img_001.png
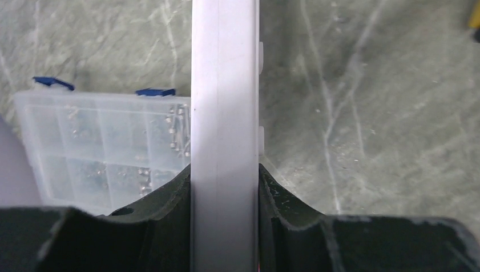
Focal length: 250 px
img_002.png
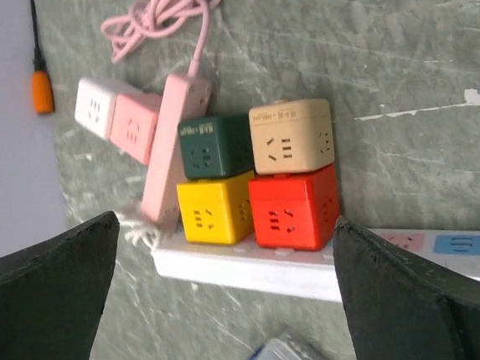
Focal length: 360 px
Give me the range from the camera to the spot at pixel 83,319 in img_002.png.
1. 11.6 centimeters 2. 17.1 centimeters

1

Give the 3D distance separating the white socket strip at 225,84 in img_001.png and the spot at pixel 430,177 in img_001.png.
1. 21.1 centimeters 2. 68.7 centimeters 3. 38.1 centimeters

1

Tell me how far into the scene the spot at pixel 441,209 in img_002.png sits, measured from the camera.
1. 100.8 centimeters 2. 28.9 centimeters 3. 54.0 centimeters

2

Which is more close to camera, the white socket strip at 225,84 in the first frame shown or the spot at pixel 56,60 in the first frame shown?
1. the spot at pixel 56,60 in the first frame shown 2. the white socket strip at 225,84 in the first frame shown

2

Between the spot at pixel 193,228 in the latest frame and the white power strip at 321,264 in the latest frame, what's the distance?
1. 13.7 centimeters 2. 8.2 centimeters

1

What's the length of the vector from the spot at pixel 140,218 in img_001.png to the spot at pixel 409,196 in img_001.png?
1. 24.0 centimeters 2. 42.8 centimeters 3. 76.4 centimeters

1

